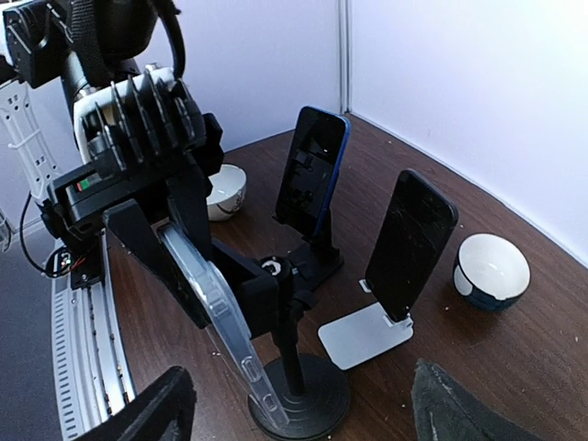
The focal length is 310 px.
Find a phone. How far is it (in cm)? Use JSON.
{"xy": [322, 133], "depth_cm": 33.3}
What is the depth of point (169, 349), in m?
0.365
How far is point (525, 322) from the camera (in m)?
0.347
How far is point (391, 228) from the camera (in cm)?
28.4
